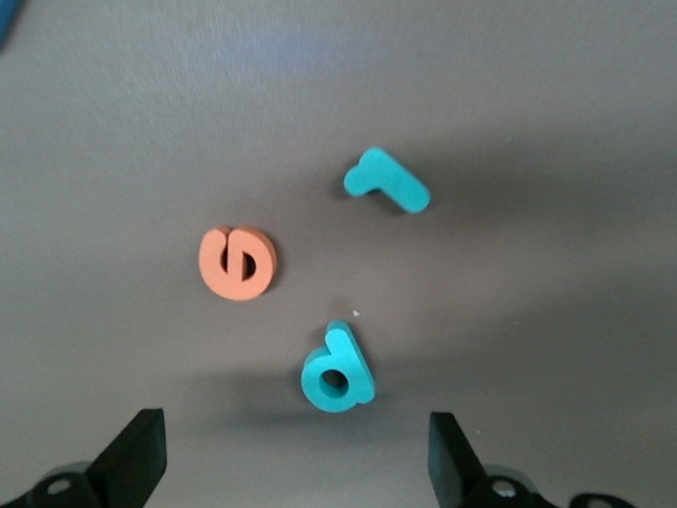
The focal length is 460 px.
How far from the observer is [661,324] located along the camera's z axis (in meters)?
0.157

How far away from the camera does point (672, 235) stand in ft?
0.487

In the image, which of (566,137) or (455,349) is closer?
(566,137)

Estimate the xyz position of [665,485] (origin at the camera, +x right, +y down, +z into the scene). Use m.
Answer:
(0.126, 0.089, 0.174)

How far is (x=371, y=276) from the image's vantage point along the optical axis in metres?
0.159

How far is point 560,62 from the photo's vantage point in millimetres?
137

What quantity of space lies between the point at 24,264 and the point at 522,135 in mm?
182

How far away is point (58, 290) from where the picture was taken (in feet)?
0.554

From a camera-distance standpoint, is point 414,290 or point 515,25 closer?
point 515,25

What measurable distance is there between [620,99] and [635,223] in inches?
1.57

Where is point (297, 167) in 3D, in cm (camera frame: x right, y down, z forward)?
(-1.4, -2.9, 15.1)

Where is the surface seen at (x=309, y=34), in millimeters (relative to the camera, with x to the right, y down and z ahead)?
(-9, -68, 140)

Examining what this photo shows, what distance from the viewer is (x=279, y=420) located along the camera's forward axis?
178 millimetres

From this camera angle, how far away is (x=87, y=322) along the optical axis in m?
0.172

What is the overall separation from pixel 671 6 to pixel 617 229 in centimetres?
6.5

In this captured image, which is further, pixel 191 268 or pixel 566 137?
pixel 191 268

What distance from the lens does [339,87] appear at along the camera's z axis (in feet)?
0.470

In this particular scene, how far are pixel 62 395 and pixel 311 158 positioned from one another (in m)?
0.141

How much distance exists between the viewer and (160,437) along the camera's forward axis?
144mm

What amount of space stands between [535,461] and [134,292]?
0.167 meters

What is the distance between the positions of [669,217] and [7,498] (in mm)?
288
